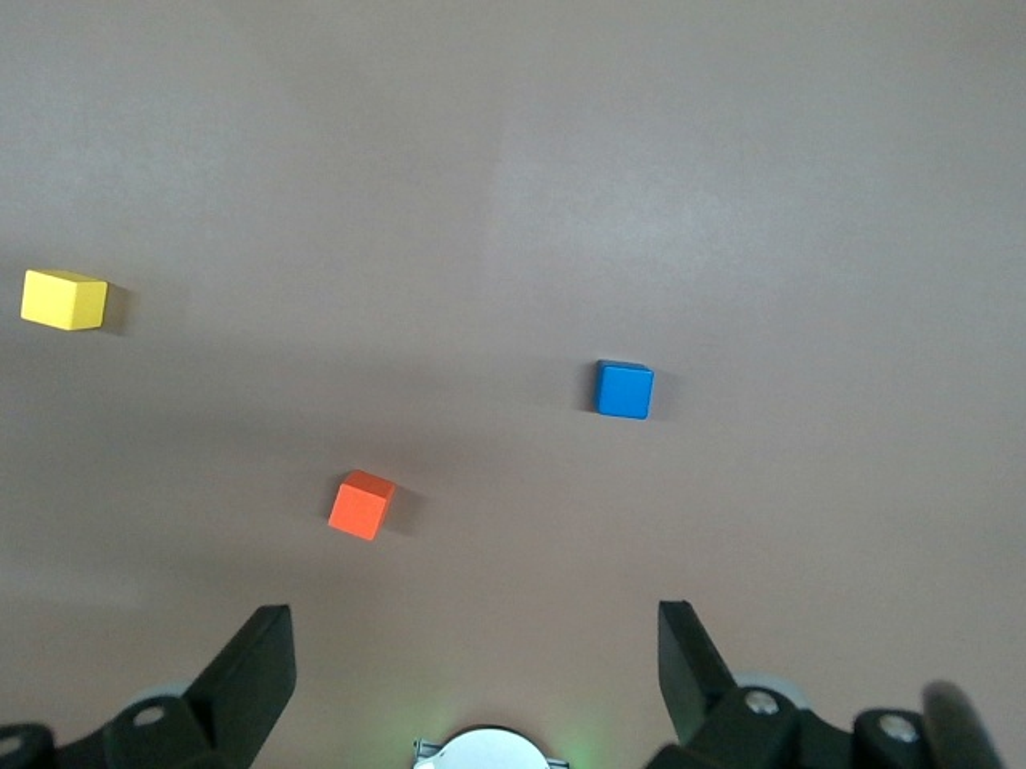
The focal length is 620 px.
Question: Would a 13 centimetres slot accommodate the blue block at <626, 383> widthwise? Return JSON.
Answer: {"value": true}

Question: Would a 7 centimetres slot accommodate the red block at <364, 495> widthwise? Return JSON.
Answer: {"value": true}

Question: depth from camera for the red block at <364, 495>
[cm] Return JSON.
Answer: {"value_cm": 63.6}

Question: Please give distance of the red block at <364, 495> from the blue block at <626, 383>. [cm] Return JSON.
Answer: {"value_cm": 28.8}

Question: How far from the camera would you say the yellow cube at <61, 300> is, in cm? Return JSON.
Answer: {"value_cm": 60.3}

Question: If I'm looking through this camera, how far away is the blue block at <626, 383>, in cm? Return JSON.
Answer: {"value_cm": 61.0}

